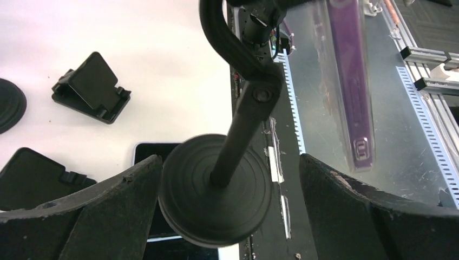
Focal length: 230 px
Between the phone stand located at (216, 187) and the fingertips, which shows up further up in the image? The fingertips
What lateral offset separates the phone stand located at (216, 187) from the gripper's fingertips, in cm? Left 1.2 centimetres
